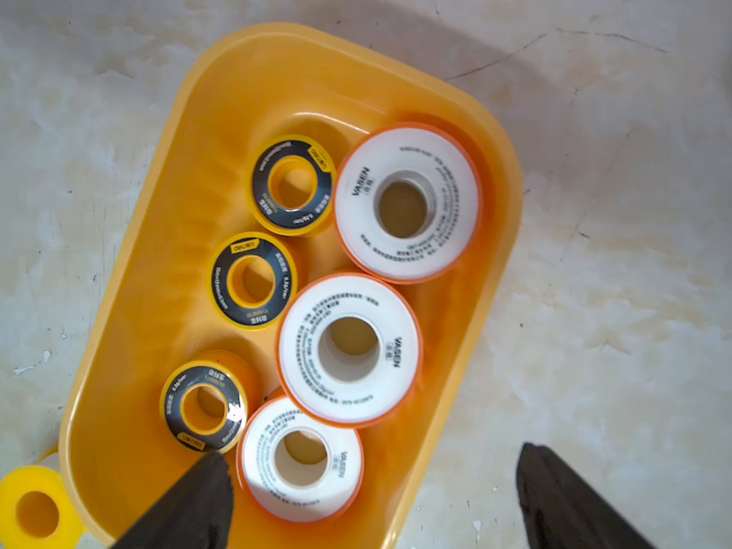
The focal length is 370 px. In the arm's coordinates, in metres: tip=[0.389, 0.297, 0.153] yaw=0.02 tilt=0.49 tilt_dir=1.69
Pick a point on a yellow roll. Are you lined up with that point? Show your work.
Yellow roll: at (39, 528)
Spot straight below the gripper: (387, 375)
Offset right in the picture ≈ -0.210 m
Offset up in the picture ≈ -0.099 m
Picture right, in the arm's axes = (cos(yaw), sin(yaw)) = (cos(0.02), sin(0.02)) = (1.000, 0.020)
Picture up, in the arm's axes = (-sin(yaw), cos(yaw)) = (-0.020, 1.000)
Move = offset right × picture right + offset up × picture up = -0.210 × (1.000, 0.020) + (-0.099) × (-0.020, 1.000) = (-0.208, -0.103) m
New position = tip + move = (0.389, 0.297) + (-0.208, -0.103) = (0.181, 0.194) m
Length of the move = √((-0.208)² + (-0.103)²) = 0.232 m
Lined up (within 0.02 m)? 0.232 ≥ 0.02, so no
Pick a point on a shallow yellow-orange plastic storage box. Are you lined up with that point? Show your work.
Shallow yellow-orange plastic storage box: at (284, 79)
Spot straight below the gripper: (387, 375)
Offset right in the picture ≈ -0.056 m
Offset up in the picture ≈ 0.144 m
Picture right, in the arm's axes = (cos(yaw), sin(yaw)) = (cos(0.02), sin(0.02)) = (1.000, 0.020)
Picture up, in the arm's axes = (-sin(yaw), cos(yaw)) = (-0.020, 1.000)
Move = offset right × picture right + offset up × picture up = -0.056 × (1.000, 0.020) + 0.144 × (-0.020, 1.000) = (-0.059, 0.143) m
New position = tip + move = (0.389, 0.297) + (-0.059, 0.143) = (0.330, 0.440) m
Length of the move = √((-0.059)² + 0.143²) = 0.155 m
Lined up (within 0.02 m)? 0.155 ≥ 0.02, so no
